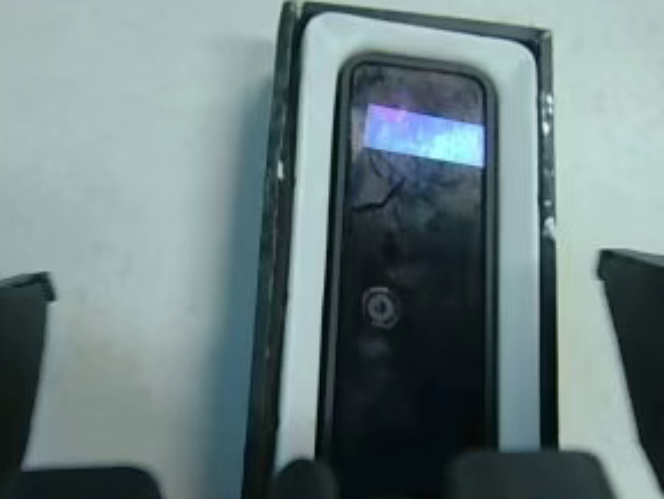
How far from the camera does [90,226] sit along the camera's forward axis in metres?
0.128

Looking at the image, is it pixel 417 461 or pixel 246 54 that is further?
pixel 246 54

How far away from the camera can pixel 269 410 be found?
4.02 inches

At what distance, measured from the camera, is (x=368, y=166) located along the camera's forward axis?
11.4cm

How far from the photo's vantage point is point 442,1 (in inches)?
5.96

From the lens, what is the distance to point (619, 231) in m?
0.143

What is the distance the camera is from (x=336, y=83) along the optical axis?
0.385 ft

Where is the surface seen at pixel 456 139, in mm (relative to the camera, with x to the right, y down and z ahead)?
(21, -19, 118)

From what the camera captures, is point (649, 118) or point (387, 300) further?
point (649, 118)

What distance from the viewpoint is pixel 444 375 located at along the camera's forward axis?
0.107 metres

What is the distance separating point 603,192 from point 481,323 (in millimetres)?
53

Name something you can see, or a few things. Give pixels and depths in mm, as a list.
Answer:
- box (410, 258): 111 mm

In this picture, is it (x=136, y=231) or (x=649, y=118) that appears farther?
(x=649, y=118)

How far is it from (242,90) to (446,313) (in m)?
0.063

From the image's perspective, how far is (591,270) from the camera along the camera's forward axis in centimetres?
14.0

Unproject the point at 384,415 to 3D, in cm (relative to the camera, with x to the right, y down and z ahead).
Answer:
(0.8, 2.6, 10.4)

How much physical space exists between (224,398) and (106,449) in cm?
2.2

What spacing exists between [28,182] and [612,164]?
4.62 inches
